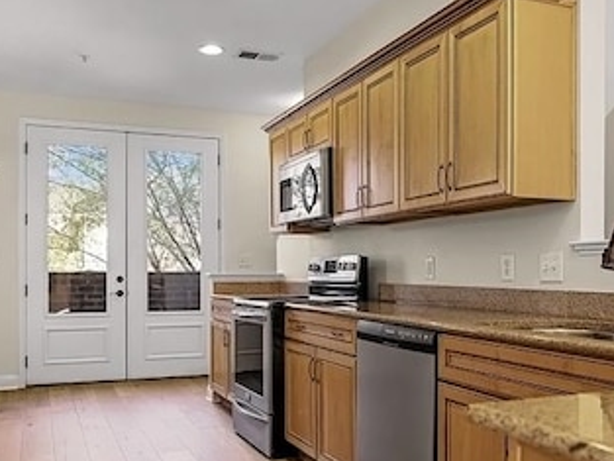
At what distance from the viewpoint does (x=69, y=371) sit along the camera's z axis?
5957 millimetres

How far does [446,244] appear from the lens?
3502 millimetres

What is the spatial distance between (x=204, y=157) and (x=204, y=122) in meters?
0.35

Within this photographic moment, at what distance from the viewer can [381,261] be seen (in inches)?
161

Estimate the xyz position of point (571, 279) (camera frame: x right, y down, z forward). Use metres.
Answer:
(1.06, 0.20, 2.69)

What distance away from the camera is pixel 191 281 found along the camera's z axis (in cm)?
649

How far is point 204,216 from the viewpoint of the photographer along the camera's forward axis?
21.6 feet

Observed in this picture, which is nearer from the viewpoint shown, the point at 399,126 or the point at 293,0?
the point at 399,126

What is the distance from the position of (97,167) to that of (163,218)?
30.3 inches

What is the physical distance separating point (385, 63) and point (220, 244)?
3.51 meters

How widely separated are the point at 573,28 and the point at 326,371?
1847 millimetres

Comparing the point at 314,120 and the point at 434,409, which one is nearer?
the point at 434,409

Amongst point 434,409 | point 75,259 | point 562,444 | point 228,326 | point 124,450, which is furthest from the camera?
point 75,259

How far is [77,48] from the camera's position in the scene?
491cm

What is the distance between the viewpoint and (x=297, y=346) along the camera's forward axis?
11.8 ft

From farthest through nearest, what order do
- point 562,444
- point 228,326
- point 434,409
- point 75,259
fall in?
point 75,259, point 228,326, point 434,409, point 562,444

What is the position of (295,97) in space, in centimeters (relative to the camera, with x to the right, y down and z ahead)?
(-12, -122, 630)

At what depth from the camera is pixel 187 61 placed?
5259 millimetres

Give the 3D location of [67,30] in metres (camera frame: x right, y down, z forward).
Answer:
(-1.63, -1.34, 4.57)

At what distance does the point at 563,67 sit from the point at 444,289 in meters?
1.26

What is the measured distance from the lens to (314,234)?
4.95 m

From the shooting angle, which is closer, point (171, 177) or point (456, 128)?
point (456, 128)

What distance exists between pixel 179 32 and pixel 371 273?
212 centimetres
